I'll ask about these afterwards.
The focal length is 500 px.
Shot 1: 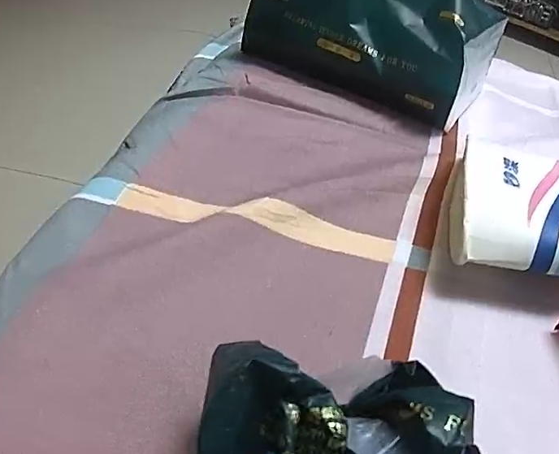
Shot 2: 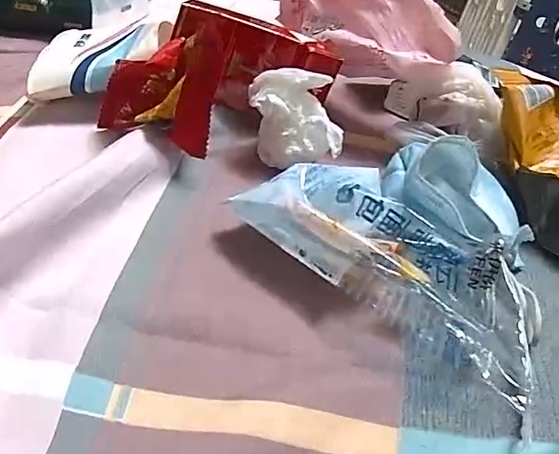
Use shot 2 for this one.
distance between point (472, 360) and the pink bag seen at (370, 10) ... 0.212m.
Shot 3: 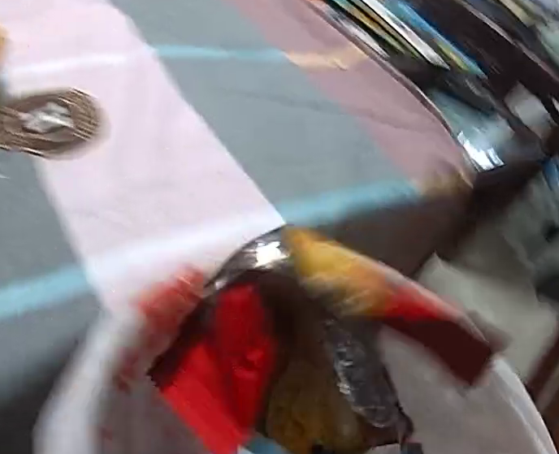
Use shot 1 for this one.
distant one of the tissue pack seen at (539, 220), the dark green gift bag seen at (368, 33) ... The dark green gift bag.
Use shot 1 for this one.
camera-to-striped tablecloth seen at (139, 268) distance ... 0.202m.
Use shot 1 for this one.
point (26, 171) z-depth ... 1.127m.
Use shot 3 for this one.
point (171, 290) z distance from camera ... 0.247m.
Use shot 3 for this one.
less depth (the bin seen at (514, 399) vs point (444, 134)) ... The bin seen at (514, 399).
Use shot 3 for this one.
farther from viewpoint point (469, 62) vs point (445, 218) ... Point (469, 62).
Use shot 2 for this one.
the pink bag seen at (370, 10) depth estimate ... 0.284m.
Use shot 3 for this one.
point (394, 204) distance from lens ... 0.404m.
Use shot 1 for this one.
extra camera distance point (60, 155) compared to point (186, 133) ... 0.890m.
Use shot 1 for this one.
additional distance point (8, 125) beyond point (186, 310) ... 1.084m.
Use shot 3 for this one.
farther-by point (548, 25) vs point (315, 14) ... 0.276m.
